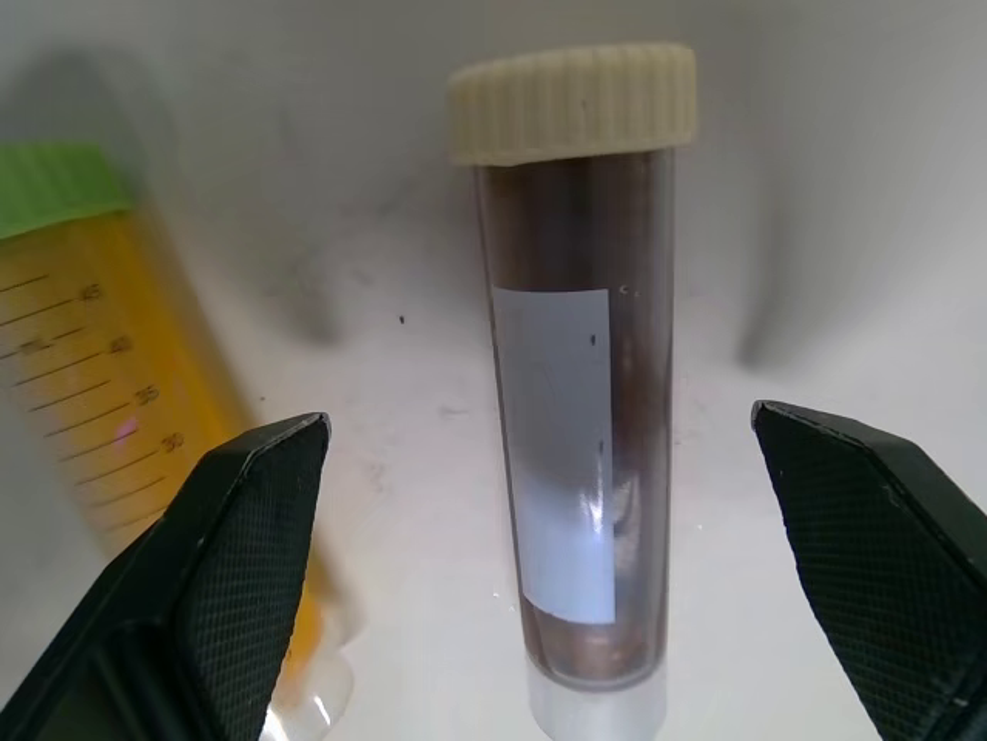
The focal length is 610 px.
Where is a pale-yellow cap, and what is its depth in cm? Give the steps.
Position in the image: (591, 101)
Edges: (567, 50), (578, 156)
Apparent span = √((578 − 567)² + (156 − 50)²) = 107 px
Actual span ≈ 1.2 cm
Depth = focal length × actual span / apparent span = 610 × 1.2 / 107 = 6.8 cm
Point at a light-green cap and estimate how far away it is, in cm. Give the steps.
Position in the image: (53, 184)
Edges: (48, 144), (65, 221)
Apparent span = √((65 − 48)² + (221 − 144)²) = 79 px
Actual span ≈ 1.2 cm
Depth = focal length × actual span / apparent span = 610 × 1.2 / 79 = 9.3 cm
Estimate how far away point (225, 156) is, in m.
0.104
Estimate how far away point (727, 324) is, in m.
0.107
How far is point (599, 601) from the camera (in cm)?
10.0
